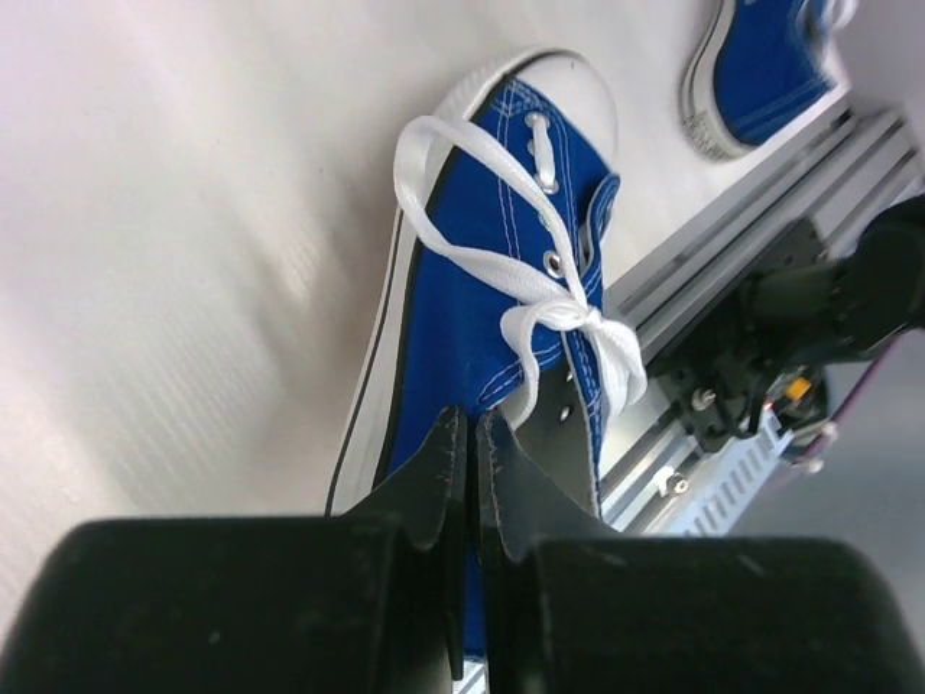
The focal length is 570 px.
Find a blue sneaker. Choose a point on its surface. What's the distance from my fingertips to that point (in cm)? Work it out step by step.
Where the fingertips would meet: pixel (473, 420), depth ≈ 14.9 cm
Blue sneaker: pixel (756, 73), depth ≈ 32.2 cm
Ahead = object depth - fingertip depth = 32.2 - 14.9 = 17.3 cm
Right of the fingertips ≈ 16.4 cm
Down from the fingertips ≈ -17.8 cm
Straight-line distance = sqrt(ahead^2 + right^2 + down^2) = sqrt(17.3^2 + 16.4^2 + (-17.8)^2) = 29.8 cm
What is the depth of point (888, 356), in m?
0.46
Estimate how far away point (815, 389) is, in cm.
40.5
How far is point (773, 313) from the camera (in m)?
0.34
